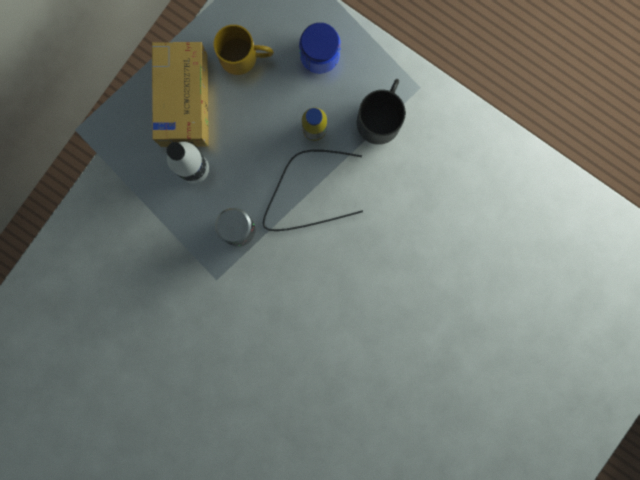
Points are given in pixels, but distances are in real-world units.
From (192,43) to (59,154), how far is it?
0.98 meters

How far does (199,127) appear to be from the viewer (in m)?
1.69

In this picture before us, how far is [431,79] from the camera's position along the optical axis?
5.885 ft

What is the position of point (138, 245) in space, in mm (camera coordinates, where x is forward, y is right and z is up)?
(1776, -355, -11)

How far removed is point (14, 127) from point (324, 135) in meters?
0.83

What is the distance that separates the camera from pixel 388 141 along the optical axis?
177.1 cm

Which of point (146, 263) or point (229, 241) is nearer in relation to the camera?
point (229, 241)

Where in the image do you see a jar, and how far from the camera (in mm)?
(319, 48), 1695 mm

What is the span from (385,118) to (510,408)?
61.5 centimetres

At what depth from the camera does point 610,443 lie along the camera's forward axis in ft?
5.76

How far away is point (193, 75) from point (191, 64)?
2.1 cm

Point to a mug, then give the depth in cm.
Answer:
(381,115), 178.5 cm

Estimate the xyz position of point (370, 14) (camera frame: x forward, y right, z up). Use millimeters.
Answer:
(2565, 143, 637)

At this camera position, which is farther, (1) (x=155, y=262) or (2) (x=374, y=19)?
(2) (x=374, y=19)

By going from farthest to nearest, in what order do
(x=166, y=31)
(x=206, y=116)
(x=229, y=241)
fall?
(x=166, y=31)
(x=206, y=116)
(x=229, y=241)

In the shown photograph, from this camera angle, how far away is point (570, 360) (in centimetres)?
176.5

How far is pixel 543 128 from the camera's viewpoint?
2549 millimetres

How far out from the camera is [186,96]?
1.70 meters

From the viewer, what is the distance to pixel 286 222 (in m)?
1.78
